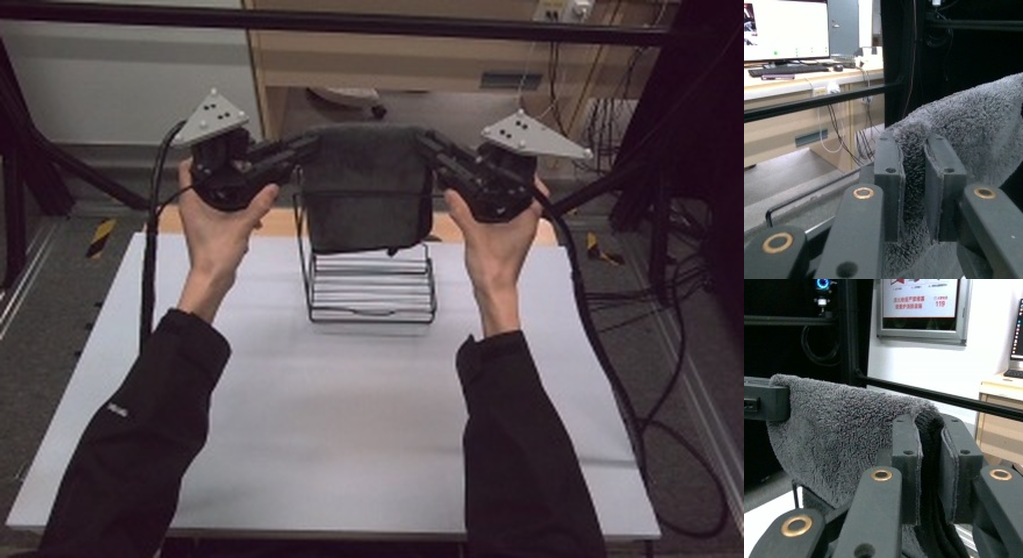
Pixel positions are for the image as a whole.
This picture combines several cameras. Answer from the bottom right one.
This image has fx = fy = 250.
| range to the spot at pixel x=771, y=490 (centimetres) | 167 |
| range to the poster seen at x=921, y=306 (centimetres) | 141 |
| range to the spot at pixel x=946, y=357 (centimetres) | 140 |
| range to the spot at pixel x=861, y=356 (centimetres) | 154 |
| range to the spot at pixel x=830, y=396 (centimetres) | 16 |
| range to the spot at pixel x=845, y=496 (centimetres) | 16 |
